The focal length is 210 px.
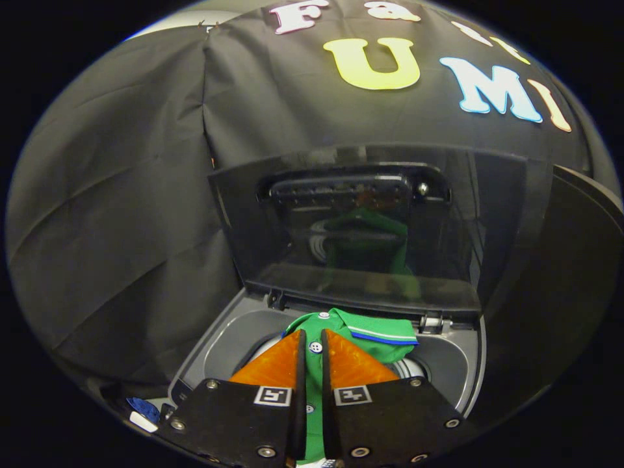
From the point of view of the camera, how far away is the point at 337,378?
0.266 ft

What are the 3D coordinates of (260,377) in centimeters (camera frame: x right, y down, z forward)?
(-2.6, 8.1, 8.0)

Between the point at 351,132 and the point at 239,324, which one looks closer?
the point at 239,324

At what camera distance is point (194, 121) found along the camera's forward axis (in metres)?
0.561

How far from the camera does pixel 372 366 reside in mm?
89

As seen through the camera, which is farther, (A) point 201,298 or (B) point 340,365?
(A) point 201,298

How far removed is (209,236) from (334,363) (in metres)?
0.702

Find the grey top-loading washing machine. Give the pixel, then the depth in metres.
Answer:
[221, 348], 0.277 metres

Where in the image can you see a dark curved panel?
(572, 260)

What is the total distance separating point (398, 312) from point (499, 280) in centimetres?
15.0

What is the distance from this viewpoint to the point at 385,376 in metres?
0.079

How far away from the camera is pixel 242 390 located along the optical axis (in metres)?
0.061

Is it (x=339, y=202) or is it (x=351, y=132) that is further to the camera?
(x=351, y=132)

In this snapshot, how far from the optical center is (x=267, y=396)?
0.195ft

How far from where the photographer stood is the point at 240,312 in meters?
0.343

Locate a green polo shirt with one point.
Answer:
[374,331]

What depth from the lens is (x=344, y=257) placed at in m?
0.273

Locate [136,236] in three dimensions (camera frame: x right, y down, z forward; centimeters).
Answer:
(-52.6, 0.0, 47.5)

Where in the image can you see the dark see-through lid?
(364, 227)

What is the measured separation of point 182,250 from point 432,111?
969 mm

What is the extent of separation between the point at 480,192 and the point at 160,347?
946 millimetres
